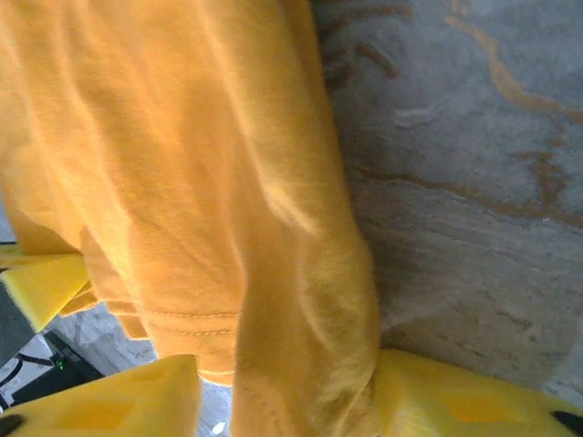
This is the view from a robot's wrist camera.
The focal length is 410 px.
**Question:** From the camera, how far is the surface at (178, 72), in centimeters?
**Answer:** 8.6 cm

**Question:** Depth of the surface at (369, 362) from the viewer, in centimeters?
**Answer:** 8.2 cm

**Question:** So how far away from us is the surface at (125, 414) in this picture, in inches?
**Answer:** 2.7 in

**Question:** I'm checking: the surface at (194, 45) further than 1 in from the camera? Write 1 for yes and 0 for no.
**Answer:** 1

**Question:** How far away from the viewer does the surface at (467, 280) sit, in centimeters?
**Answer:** 7.1 cm

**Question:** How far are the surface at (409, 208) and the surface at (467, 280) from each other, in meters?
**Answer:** 0.016 m

